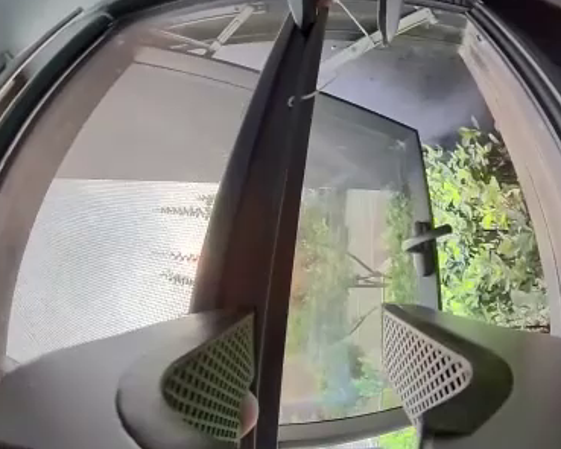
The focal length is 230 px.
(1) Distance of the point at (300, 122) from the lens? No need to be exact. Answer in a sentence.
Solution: I'd say 5 inches.
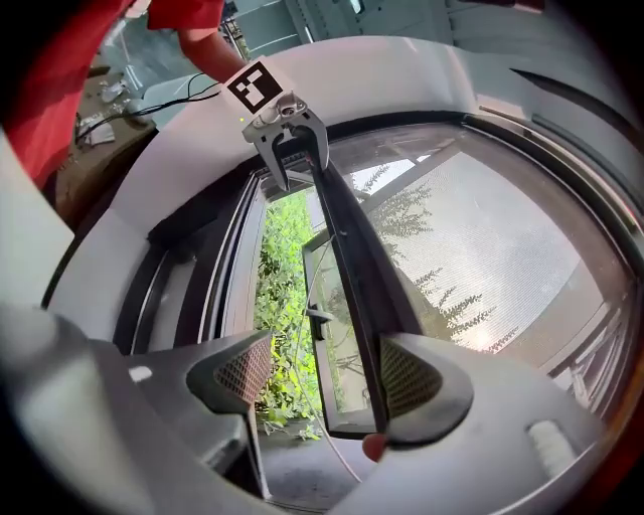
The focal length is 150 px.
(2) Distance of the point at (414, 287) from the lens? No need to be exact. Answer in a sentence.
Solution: I'd say 14 inches.
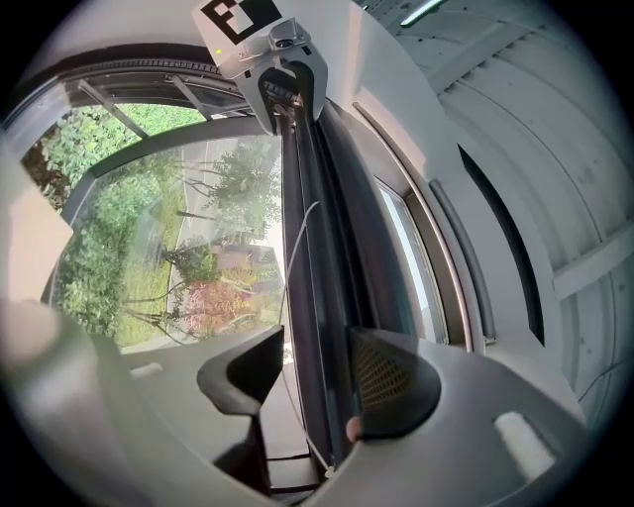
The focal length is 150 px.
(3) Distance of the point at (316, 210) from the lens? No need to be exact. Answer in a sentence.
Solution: I'd say 5 inches.
